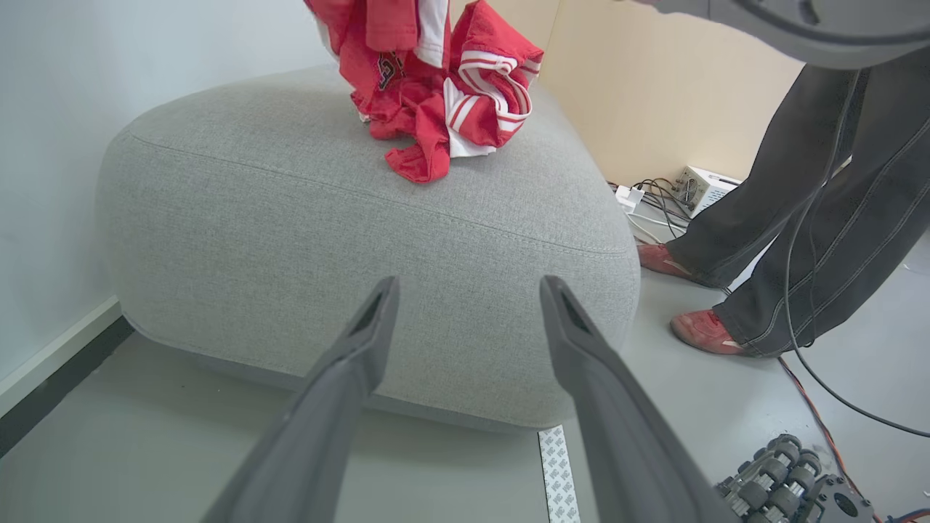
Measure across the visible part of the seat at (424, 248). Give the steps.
Actual span ≈ 51.3 cm
Endpoints: (97, 223), (639, 266)
Span in pixels = sqrt((639 - 97)^2 + (266 - 223)^2) = 544 px
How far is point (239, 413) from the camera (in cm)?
40.7
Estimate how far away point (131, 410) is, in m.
0.38
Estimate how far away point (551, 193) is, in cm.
34.7
